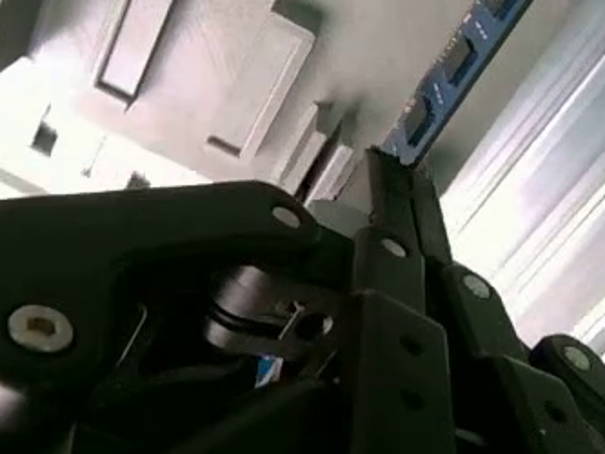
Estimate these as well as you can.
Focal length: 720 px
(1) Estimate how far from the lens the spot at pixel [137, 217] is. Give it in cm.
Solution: Its depth is about 10.0 centimeters.
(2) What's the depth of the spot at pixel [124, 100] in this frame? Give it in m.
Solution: Roughly 0.259 meters from the viewpoint.
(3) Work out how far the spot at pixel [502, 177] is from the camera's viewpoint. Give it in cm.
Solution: Around 28.0 centimeters.
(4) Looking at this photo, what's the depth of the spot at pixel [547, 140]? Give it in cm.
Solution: It's 27.1 centimeters away.
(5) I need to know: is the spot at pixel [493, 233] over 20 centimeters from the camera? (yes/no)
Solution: Yes.
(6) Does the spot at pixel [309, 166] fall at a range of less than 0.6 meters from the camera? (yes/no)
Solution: Yes.
